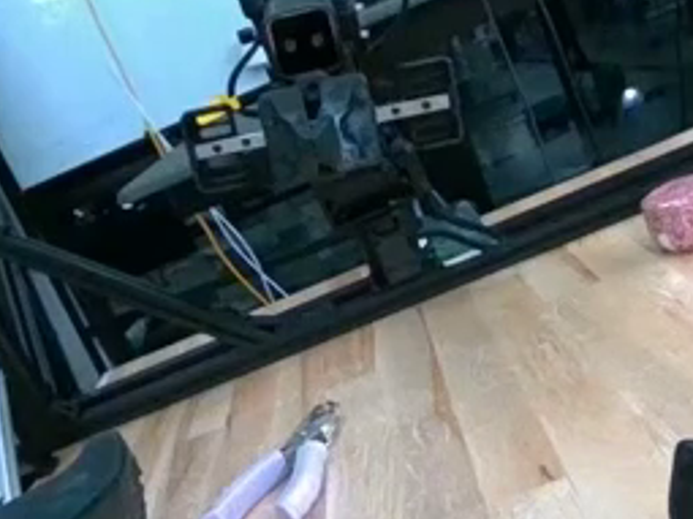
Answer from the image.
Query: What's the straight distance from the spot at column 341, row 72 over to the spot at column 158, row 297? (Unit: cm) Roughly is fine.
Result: 30 cm.
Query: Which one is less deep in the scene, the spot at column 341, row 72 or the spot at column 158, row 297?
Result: The spot at column 341, row 72.
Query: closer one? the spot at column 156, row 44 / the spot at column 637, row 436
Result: The spot at column 637, row 436.
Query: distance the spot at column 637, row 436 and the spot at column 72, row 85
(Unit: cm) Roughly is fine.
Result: 270 cm.
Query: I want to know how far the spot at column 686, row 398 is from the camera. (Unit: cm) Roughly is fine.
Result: 46 cm.
